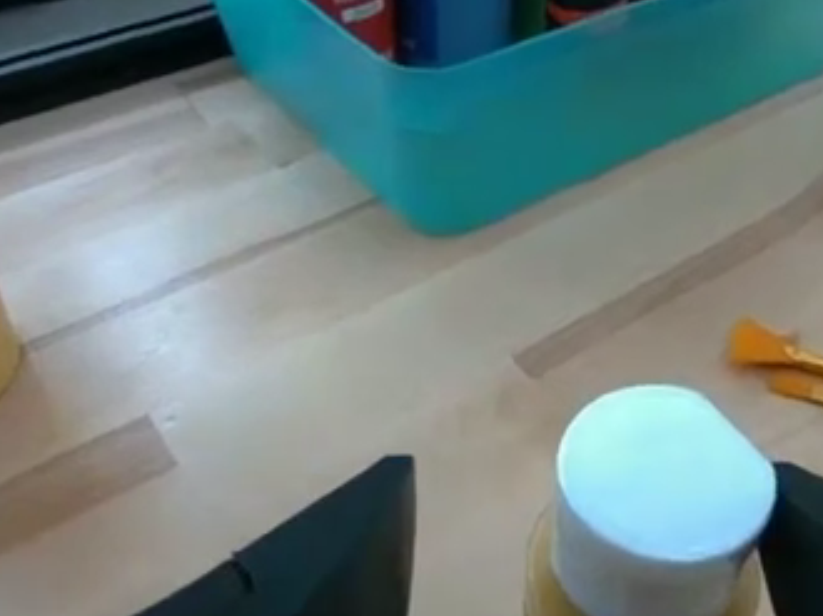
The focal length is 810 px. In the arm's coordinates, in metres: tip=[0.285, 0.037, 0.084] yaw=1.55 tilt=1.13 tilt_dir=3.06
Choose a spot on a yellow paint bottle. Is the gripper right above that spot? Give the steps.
Yellow paint bottle: pixel (642, 597)
Where the gripper would land: (588, 492)
Gap right in the picture ≈ 0.007 m
Gap up in the picture ≈ -0.012 m
Picture right, in the arm's axes = (cos(yaw), sin(yaw)) = (cos(1.55), sin(1.55)) = (0.021, 1.000)
Picture up, in the arm's axes = (-sin(yaw), cos(yaw)) = (-1.000, 0.021)
Move = gap right * picture right + gap up * picture up = 0.007 * (0.021, 1.000) + (-0.012) * (-1.000, 0.021) = (0.012, 0.007) m
Goal = tip + move = (0.285, 0.037) + (0.012, 0.007) = (0.297, 0.044) m
Distance to move = sqrt(0.012^2 + 0.007^2) = 0.014 m
Lined up (within 0.02 m)? 0.014 < 0.02, so yes
